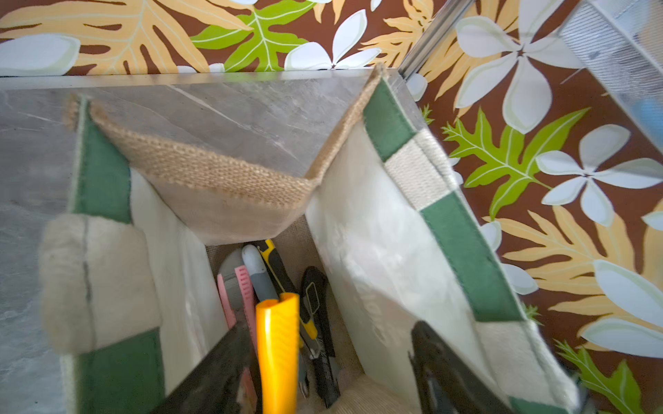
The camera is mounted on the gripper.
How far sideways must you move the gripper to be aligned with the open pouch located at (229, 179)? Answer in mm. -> It's 44 millimeters to the left.
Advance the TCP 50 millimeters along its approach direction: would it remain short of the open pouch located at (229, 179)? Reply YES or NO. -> NO
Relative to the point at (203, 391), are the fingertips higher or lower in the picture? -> The fingertips are higher in the picture.
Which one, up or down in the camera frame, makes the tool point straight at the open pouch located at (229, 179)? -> Camera frame says up.
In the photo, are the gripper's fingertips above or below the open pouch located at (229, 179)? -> The gripper's fingertips appear below the open pouch located at (229, 179) in the photo.
